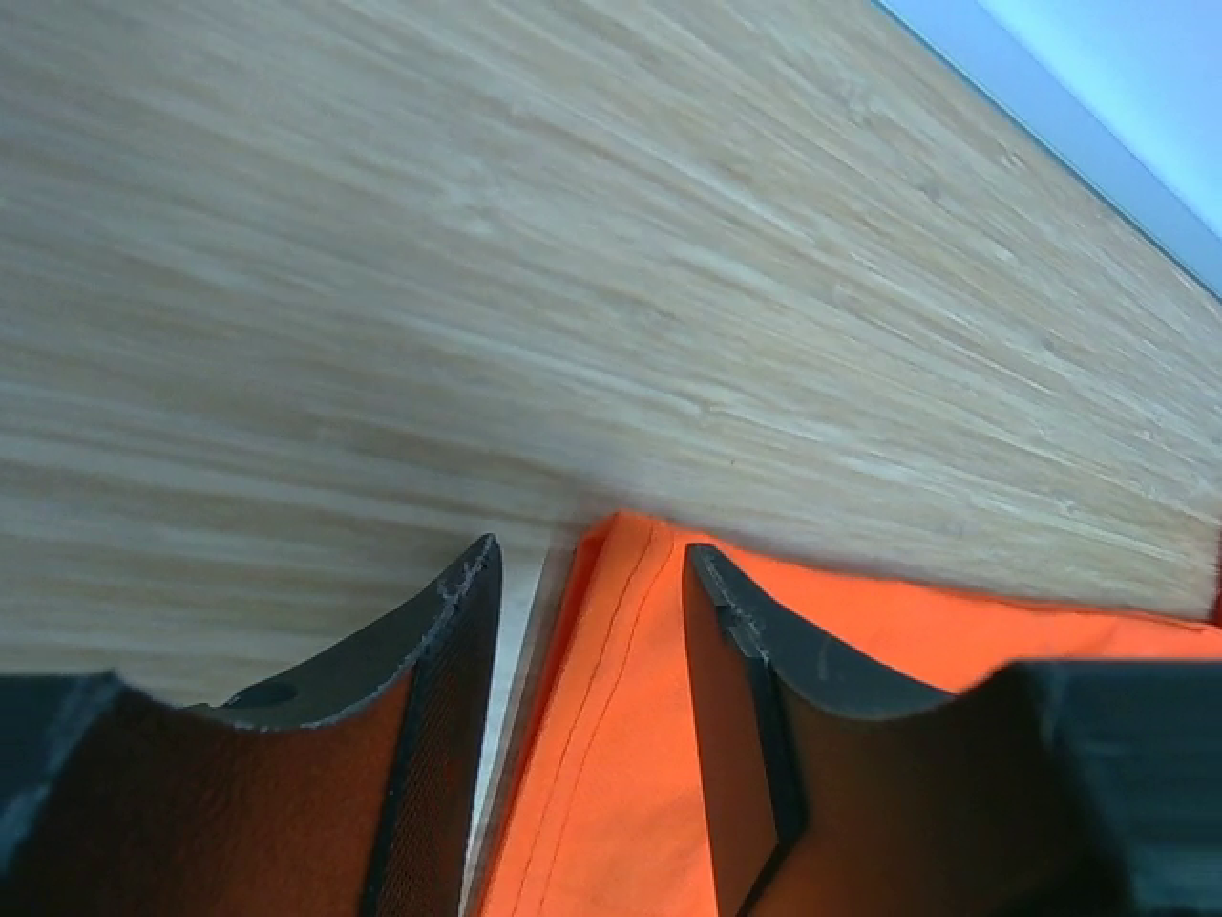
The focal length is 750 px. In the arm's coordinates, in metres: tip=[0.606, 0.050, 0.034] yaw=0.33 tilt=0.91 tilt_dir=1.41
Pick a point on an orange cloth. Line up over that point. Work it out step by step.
Orange cloth: at (604, 839)
Spot straight below the gripper: (560, 540)
Offset right in the picture ~ 0.012 m
Offset up in the picture ~ -0.075 m
Picture right, in the arm's axes = (cos(yaw), sin(yaw)) = (cos(0.33), sin(0.33)) = (0.946, 0.324)
Picture up, in the arm's axes = (-sin(yaw), cos(yaw)) = (-0.324, 0.946)
Move = offset right * picture right + offset up * picture up = 0.012 * (0.946, 0.324) + (-0.075) * (-0.324, 0.946) = (0.036, -0.067) m
New position = tip + move = (0.606, 0.050) + (0.036, -0.067) = (0.642, -0.017) m
Length of the move = sqrt(0.036**2 + (-0.067)**2) = 0.076 m
Lined up already (within 0.02 m)? 0.076 >= 0.02, so no
